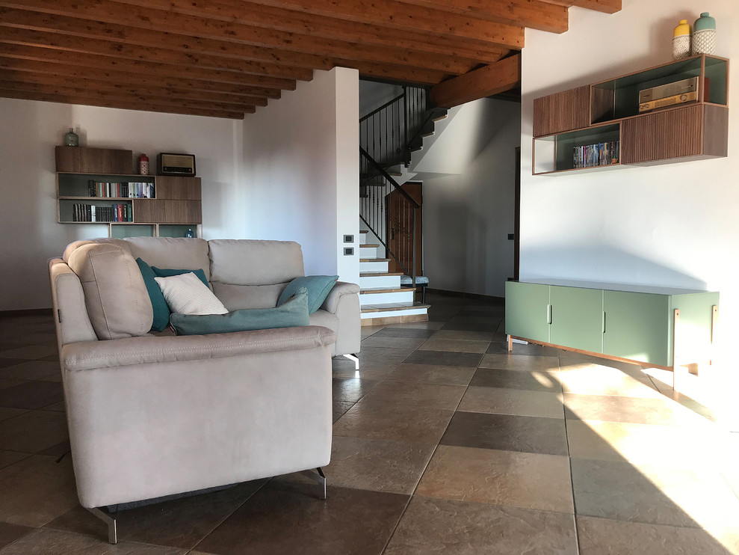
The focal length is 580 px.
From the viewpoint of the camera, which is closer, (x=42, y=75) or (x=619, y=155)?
(x=619, y=155)

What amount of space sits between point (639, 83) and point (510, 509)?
356cm

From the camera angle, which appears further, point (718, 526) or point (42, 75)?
point (42, 75)

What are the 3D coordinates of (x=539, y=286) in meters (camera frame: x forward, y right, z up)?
(4.88, 1.43, -0.07)

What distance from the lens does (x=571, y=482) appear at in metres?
2.41

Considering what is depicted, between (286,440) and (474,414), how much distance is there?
4.99ft

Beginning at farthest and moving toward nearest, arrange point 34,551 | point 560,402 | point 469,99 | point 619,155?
point 469,99 > point 619,155 > point 560,402 > point 34,551

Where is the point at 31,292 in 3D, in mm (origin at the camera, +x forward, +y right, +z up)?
(7773, -4528, -196)

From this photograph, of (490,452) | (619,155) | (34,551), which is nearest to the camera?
(34,551)

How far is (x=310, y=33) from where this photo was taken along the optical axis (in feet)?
16.4

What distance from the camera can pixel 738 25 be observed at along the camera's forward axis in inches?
152

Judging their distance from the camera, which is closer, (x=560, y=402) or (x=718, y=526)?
(x=718, y=526)

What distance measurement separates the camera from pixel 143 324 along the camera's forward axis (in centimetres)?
213

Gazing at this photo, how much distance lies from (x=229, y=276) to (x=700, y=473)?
3.27m

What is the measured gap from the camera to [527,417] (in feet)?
10.8

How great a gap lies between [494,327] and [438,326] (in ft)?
2.02

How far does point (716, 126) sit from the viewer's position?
3.88m

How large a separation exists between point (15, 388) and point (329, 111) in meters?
3.97

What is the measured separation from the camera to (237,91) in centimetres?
724

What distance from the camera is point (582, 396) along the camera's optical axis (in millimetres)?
3696

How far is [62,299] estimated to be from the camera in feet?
6.41

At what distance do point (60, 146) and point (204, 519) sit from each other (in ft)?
22.9

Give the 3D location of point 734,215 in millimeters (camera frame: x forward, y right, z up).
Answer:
(3953, 2494, 426)
